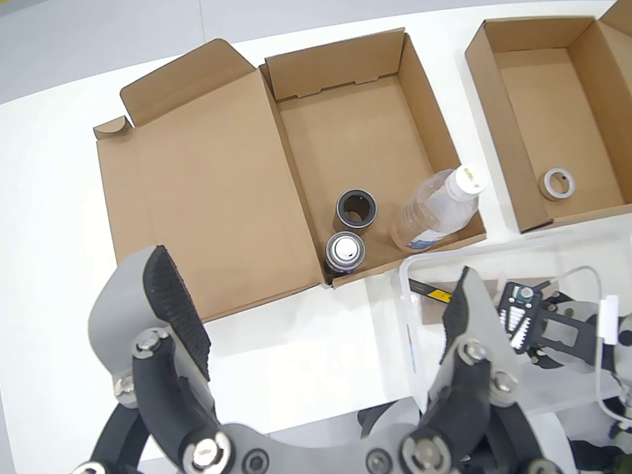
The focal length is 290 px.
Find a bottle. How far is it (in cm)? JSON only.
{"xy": [443, 203], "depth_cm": 27.7}
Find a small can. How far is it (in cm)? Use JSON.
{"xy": [344, 256], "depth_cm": 32.0}
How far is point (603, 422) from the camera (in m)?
1.090
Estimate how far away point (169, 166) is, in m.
0.403
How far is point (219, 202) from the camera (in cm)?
38.2
